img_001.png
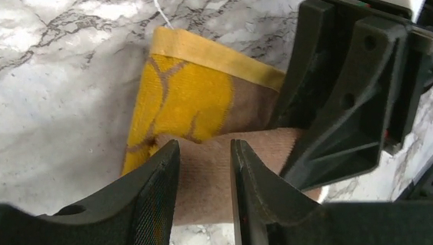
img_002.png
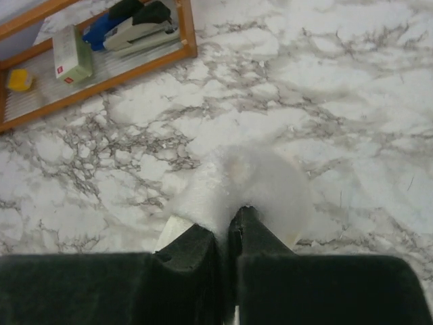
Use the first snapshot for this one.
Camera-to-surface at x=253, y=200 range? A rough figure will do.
8cm.
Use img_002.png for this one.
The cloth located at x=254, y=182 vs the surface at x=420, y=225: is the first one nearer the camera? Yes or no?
Yes.
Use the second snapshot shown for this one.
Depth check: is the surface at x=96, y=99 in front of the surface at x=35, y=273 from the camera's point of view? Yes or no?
No.
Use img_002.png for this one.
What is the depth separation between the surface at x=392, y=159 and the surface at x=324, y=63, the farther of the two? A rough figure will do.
7cm.
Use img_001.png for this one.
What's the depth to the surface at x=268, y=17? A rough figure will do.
28cm.
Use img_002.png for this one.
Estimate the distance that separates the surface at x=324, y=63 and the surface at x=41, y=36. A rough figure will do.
67cm.
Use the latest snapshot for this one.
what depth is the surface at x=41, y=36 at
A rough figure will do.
73cm.
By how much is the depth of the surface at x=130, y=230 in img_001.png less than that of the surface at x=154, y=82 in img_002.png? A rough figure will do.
48cm.
